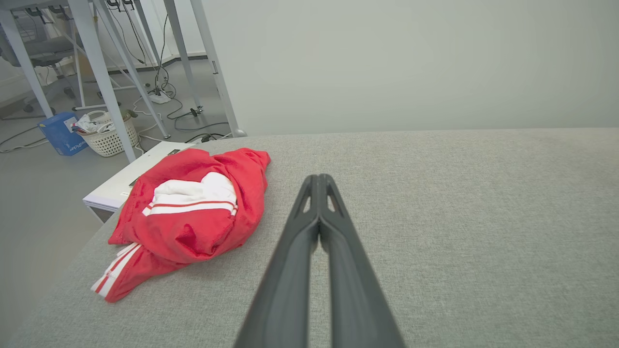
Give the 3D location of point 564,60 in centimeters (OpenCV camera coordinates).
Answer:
(58.6, -24.2, 50.5)

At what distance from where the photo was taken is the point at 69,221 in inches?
33.63

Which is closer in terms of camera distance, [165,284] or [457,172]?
[165,284]

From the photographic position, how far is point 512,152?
0.352 m

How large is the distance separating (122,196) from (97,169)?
68.6 cm

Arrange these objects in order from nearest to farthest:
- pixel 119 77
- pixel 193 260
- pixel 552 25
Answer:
pixel 193 260
pixel 552 25
pixel 119 77

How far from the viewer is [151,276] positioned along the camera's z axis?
237 mm

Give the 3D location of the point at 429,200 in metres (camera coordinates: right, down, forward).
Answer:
(0.147, 0.042, 0.285)

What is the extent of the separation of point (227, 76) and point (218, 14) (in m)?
0.148

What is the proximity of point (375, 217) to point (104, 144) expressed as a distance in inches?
55.67

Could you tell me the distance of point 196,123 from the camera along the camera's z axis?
1435 millimetres

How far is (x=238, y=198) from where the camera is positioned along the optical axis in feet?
0.819

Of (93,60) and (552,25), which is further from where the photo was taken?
(93,60)

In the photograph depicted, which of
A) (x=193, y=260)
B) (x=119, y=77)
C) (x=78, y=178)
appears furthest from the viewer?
(x=119, y=77)

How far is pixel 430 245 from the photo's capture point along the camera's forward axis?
0.787 ft

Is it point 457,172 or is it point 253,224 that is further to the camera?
point 457,172

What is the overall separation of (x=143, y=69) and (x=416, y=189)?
3074mm

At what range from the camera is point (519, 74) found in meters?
0.539

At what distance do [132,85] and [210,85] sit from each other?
2.881 ft

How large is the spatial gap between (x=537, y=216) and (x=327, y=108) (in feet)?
1.670

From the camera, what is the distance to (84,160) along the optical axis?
1204 millimetres

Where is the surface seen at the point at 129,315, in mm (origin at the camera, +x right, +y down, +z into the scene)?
(-172, 143, 216)

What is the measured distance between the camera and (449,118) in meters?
0.629
